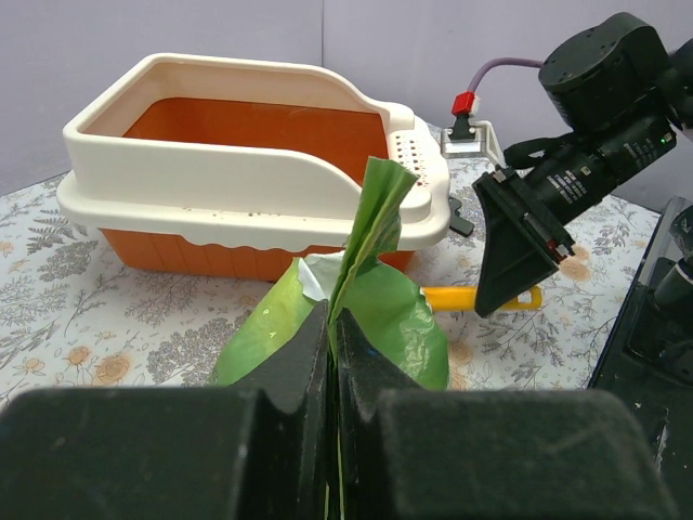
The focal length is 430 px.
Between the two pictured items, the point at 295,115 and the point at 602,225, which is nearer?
the point at 295,115

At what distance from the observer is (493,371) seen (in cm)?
41.7

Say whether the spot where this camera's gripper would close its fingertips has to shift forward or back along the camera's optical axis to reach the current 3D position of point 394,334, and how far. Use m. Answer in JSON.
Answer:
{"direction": "forward", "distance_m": 0.036}

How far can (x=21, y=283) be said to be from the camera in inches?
17.95

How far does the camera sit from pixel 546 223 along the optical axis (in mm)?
330

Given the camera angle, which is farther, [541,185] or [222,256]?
[222,256]

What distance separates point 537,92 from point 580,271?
0.35 metres

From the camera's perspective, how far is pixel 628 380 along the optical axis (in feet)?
1.38

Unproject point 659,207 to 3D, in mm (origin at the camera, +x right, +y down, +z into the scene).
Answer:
(536, -94, 698)

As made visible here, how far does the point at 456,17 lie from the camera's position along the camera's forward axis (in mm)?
741

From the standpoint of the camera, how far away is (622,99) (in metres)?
0.30

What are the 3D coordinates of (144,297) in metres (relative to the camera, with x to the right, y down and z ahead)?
(-0.207, 0.036, 0.453)

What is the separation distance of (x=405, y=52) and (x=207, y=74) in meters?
0.46

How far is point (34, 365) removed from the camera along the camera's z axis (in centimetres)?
38.5

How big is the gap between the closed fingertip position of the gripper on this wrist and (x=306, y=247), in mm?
244

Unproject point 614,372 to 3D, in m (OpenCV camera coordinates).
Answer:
(0.282, 0.110, 0.427)

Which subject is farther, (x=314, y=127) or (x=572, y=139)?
(x=314, y=127)

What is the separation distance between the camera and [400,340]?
0.18m

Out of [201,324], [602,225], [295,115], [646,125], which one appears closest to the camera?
[646,125]

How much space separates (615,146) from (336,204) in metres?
0.23

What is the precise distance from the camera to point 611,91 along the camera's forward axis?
0.30m

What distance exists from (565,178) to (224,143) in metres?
0.45

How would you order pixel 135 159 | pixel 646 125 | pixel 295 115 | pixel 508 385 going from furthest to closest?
pixel 295 115 → pixel 508 385 → pixel 135 159 → pixel 646 125

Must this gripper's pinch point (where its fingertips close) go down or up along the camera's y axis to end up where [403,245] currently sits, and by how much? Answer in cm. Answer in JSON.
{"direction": "up", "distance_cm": 3.5}

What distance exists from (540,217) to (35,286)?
506 mm

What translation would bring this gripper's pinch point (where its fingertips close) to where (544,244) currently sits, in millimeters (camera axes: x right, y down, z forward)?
(163, -33, 181)

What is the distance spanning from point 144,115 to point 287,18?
1.559ft
